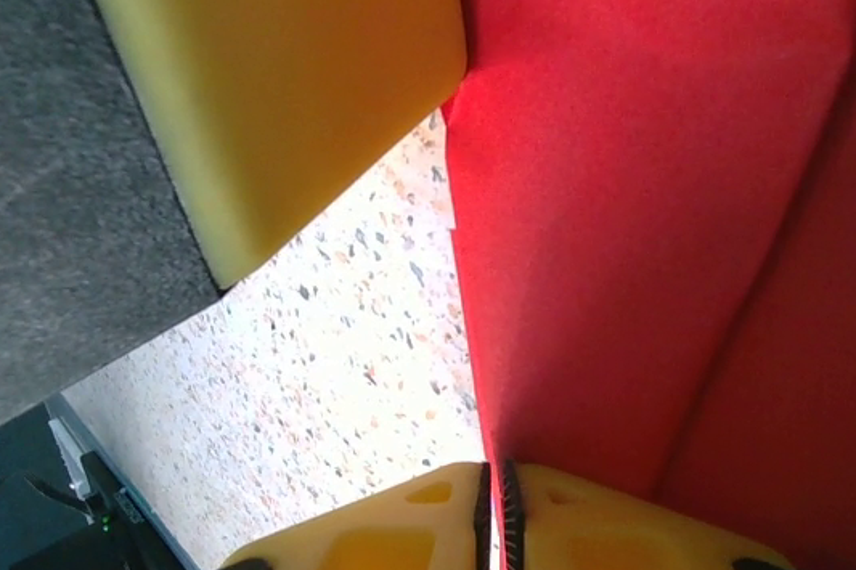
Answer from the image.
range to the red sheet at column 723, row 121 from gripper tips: 6.3 centimetres
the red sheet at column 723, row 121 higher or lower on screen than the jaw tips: higher
